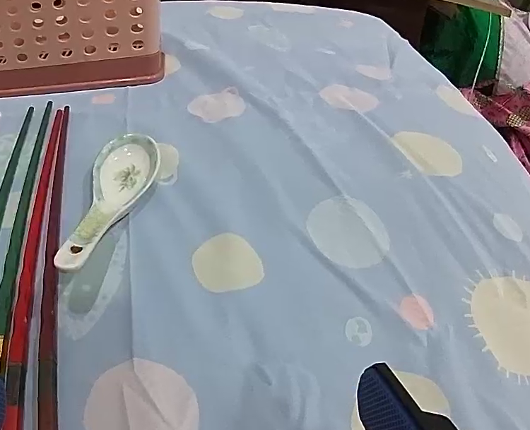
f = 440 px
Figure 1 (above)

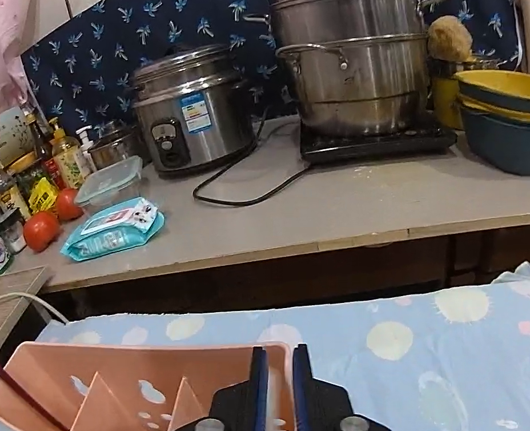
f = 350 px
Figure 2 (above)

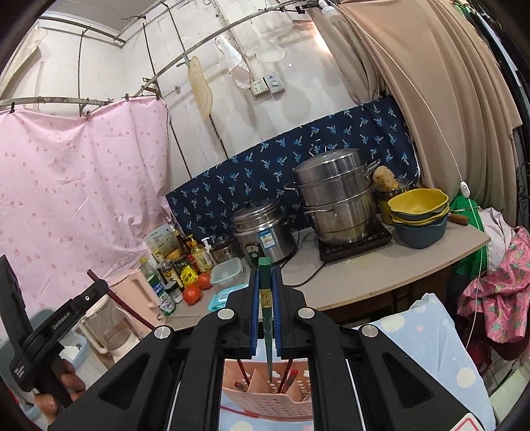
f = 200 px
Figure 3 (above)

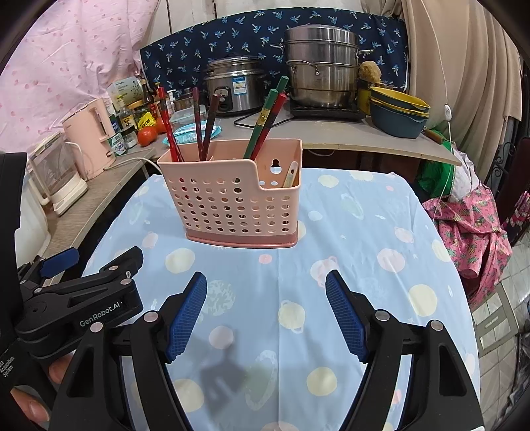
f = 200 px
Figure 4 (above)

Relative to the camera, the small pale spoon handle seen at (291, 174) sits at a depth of 10.9 inches.
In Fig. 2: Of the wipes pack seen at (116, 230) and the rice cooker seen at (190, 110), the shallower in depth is the wipes pack.
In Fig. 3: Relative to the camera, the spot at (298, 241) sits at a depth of 39.7 inches.
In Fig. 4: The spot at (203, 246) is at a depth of 12.4 inches.
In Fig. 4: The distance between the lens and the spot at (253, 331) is 8.6 inches.
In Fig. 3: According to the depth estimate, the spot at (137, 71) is 40.2 inches from the camera.
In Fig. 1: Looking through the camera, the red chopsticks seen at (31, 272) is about 7.4 inches away.
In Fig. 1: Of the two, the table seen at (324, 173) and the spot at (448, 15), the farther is the spot at (448, 15).
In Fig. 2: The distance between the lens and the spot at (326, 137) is 24.7 inches.
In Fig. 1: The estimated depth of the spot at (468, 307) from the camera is 8.2 inches.
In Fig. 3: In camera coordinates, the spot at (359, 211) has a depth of 25.8 inches.
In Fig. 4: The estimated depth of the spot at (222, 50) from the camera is 29.5 inches.
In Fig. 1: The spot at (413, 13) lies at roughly 30.0 inches from the camera.
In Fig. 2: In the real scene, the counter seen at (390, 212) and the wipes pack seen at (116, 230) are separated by 16.2 inches, point to point.
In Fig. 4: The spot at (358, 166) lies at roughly 26.6 inches from the camera.
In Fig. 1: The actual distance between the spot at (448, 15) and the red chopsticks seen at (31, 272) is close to 35.4 inches.
